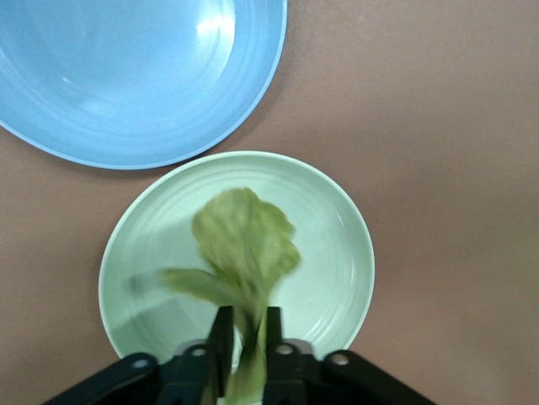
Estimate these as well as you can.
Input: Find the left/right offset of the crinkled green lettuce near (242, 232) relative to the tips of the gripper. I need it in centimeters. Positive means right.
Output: -0.4
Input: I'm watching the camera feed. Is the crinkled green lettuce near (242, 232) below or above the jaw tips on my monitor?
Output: Above
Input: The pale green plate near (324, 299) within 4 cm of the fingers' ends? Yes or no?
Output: No
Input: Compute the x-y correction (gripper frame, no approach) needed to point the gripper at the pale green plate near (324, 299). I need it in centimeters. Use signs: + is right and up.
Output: 5.4, -2.6
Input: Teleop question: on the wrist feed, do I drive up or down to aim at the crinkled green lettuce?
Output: up
